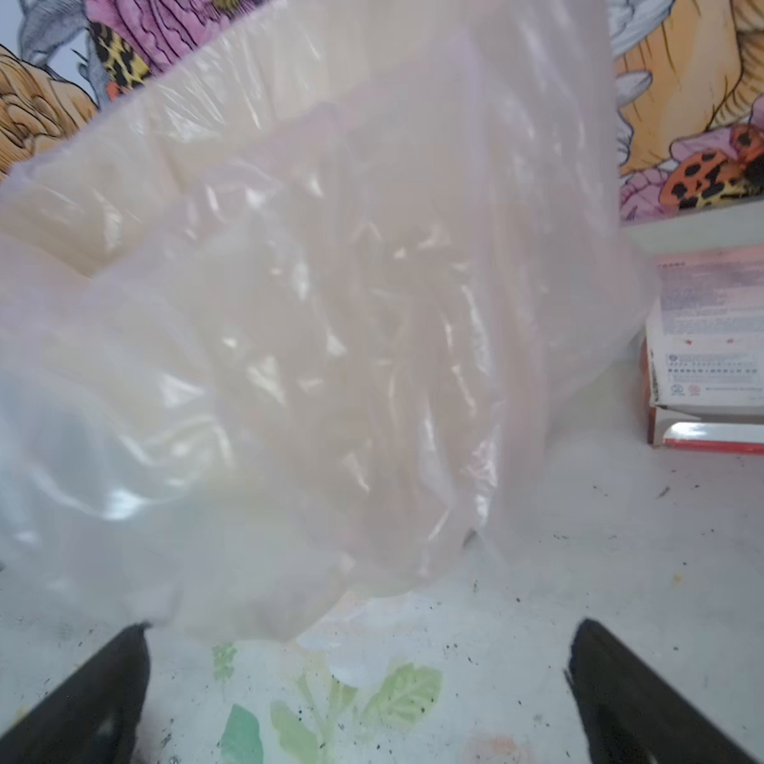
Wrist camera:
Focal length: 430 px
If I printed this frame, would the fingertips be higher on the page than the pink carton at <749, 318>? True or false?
False.

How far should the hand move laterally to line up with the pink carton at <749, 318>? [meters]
Should be 0.246 meters to the right.

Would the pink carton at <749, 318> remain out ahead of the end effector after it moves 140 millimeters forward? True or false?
true

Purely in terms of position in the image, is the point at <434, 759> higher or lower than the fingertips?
In the image, the point at <434, 759> appears lower than the fingertips.

